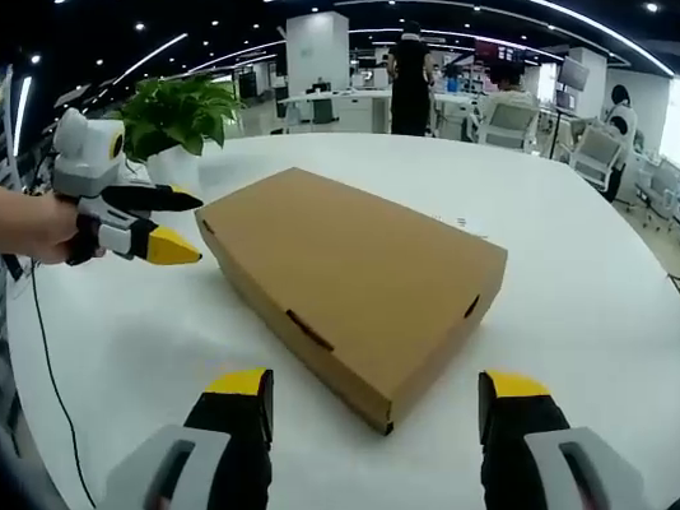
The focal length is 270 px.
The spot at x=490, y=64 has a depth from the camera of 2.085m.
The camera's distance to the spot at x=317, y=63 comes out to 4.353m.
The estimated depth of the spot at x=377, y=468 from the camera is 0.145m.
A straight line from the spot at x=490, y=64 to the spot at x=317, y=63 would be 3.544m long.
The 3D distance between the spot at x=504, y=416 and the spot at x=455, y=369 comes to 0.152m.
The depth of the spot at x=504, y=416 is 0.065m.
